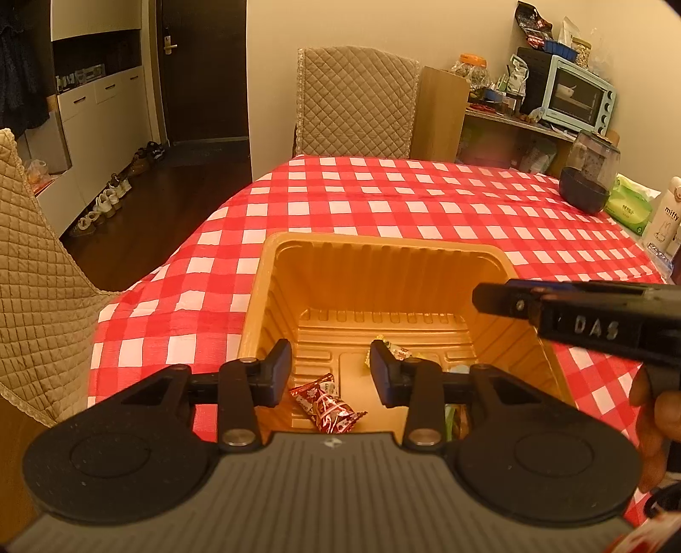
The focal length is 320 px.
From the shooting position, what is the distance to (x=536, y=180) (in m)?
0.592

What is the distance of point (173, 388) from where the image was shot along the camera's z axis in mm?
78

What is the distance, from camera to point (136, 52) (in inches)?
74.65

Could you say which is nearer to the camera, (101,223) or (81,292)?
(81,292)

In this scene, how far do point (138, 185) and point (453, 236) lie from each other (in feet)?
7.912

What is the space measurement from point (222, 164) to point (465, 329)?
2.445 m

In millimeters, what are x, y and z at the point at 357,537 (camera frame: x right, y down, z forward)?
(4, 41, 35)

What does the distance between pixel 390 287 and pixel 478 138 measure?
137.0 centimetres

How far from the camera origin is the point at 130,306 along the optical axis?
0.278m

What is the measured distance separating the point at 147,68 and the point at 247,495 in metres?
3.158

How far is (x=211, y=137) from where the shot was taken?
2716 millimetres

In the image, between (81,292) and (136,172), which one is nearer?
(81,292)

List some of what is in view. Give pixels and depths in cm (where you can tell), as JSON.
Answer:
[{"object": "white carton", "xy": [668, 221]}, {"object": "red-and-white checked tablecloth", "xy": [426, 204], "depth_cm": 43.8}, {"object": "orange plastic tray", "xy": [273, 272], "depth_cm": 22.8}, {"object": "red-wrapped candy", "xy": [328, 404], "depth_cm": 20.0}, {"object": "dark bowl", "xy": [583, 196], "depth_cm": 48.6}, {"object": "green tissue pack", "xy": [630, 206]}]

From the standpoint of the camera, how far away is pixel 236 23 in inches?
79.44

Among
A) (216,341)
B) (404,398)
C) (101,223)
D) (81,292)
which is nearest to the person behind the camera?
(404,398)

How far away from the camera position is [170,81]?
2.305 metres

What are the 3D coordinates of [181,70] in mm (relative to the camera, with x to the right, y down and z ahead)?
(-1376, -1812, 2255)

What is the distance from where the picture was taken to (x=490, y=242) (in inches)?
15.30
